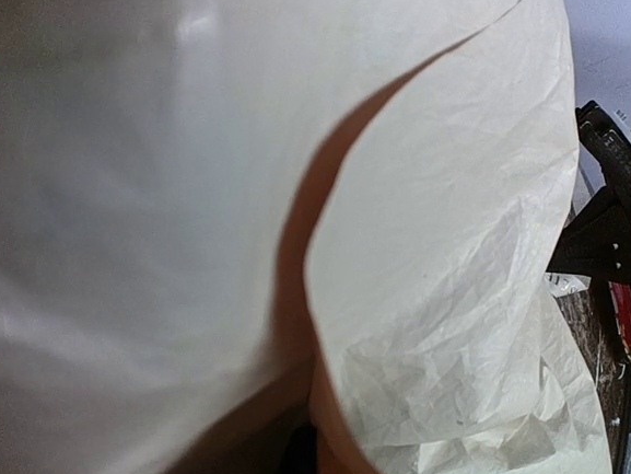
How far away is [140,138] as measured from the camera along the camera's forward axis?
0.09 metres

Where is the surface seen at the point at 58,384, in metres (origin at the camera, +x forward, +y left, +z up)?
(0.075, 0.065, -0.037)

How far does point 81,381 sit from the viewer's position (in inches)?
3.00

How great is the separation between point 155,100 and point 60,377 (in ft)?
0.26

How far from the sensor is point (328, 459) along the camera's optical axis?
7.5cm

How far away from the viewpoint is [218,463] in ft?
0.26

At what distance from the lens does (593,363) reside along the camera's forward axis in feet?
0.93

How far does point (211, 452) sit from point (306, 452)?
25mm

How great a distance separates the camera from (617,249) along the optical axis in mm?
205

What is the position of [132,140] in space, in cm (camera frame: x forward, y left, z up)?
(9.3, 5.0, 2.7)

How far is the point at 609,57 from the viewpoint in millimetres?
456

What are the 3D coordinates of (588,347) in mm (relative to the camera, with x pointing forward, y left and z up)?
(285, -265, -105)

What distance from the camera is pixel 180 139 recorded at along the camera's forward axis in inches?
3.92

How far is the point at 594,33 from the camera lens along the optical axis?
45.2cm
